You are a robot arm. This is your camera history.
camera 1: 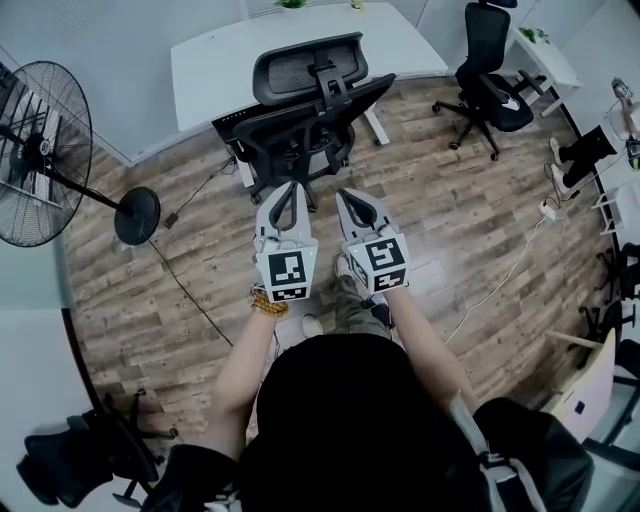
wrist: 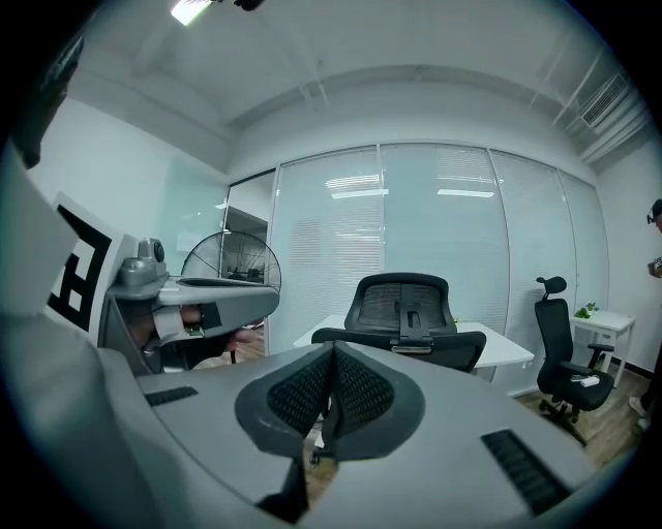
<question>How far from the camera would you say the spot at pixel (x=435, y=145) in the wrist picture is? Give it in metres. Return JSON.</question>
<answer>{"value_m": 1.054}</answer>
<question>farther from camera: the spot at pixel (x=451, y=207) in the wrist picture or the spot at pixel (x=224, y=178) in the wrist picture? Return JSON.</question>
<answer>{"value": "spot at pixel (x=224, y=178) in the wrist picture"}</answer>
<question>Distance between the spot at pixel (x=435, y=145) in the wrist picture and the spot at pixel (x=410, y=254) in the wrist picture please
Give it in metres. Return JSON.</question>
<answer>{"value_m": 1.056}</answer>
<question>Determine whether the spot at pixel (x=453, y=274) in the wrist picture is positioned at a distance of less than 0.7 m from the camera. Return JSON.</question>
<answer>{"value": false}</answer>
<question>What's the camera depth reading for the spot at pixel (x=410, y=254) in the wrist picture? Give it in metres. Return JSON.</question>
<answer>{"value_m": 1.134}</answer>
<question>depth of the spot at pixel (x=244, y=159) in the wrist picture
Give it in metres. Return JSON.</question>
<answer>{"value_m": 1.746}</answer>
